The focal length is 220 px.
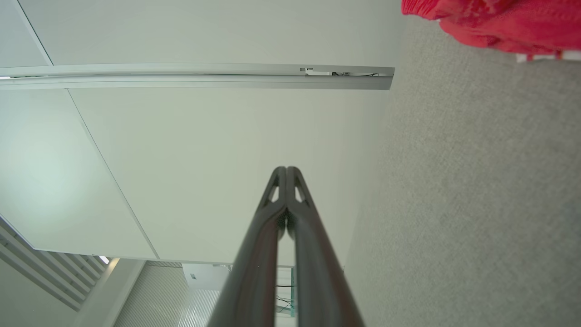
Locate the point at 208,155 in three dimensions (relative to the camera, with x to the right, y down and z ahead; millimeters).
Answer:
(-296, -21, 817)

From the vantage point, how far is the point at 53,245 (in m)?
1.251

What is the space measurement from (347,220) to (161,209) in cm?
84.4

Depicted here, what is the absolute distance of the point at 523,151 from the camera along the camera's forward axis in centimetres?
12.7

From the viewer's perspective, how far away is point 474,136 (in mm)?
165

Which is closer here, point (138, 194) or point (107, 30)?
point (107, 30)

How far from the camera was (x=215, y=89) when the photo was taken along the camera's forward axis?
26.49 inches

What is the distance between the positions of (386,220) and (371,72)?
0.445m

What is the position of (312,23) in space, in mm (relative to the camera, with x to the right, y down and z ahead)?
(60, -342, 549)

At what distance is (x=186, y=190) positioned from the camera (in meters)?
0.933

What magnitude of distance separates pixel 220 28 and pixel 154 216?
90.0 centimetres

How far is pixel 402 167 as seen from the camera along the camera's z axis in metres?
0.281

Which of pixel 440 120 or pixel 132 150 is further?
pixel 132 150

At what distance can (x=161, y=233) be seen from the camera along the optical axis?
3.679ft

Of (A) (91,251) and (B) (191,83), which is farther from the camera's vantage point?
(A) (91,251)

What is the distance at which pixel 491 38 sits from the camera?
0.120 meters

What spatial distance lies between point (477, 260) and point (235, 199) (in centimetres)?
86.6

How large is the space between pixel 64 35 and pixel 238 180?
685 millimetres

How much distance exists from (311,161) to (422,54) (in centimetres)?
56.7

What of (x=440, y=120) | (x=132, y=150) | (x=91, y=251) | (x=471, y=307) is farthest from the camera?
(x=91, y=251)

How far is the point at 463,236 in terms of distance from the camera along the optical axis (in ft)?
0.568

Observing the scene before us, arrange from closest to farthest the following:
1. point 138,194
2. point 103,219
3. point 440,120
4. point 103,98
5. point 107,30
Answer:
point 440,120, point 107,30, point 103,98, point 138,194, point 103,219

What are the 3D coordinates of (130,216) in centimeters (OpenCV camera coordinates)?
(-76.7, 27.1, 105.9)
